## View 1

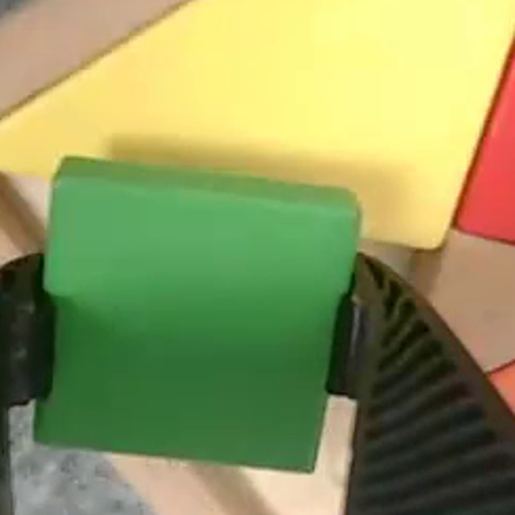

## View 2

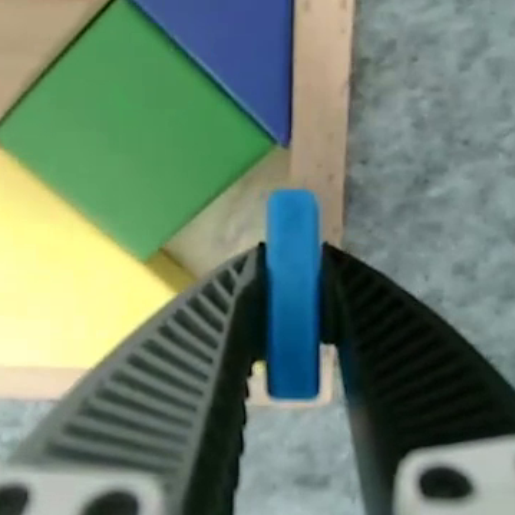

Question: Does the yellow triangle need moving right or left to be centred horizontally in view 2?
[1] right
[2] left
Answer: 1

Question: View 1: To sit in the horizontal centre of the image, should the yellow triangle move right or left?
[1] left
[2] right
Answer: 1

